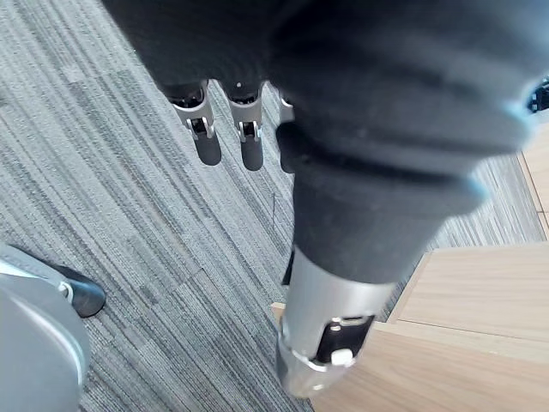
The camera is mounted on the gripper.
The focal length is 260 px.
How much farther the spot at (203, 172) is than the spot at (261, 59) from the camera: 60.0cm.
Of the spot at (91, 229) and the spot at (325, 362), nearest the camera position is the spot at (325, 362).
The estimated depth of the spot at (184, 307) from the camera is 57.9cm.
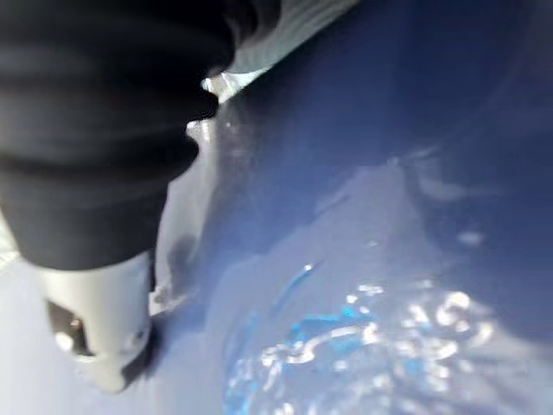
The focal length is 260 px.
How much farther the spot at (87, 225) is than the spot at (301, 248) from the camera: 2.5cm.
Of the spot at (457, 129) and the spot at (518, 91), nearest the camera position is the spot at (457, 129).
The estimated depth of the spot at (376, 169) from the camera is 7.3cm.
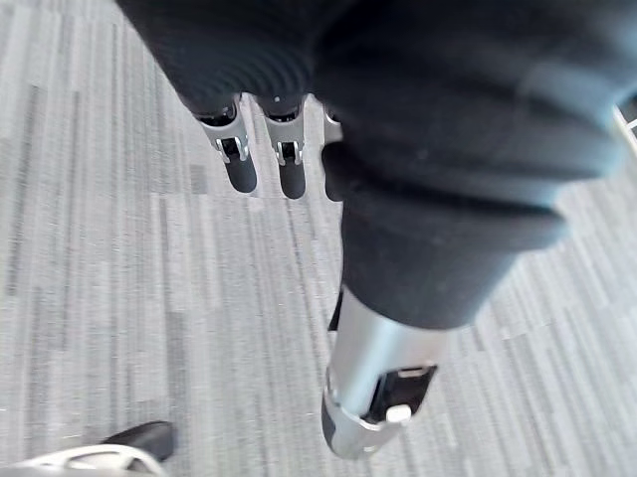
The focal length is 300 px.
Of the spot at (279, 374) and the spot at (74, 368), nearest the camera position is the spot at (74, 368).
The estimated depth of the spot at (504, 417) from the camera is 82.5cm.
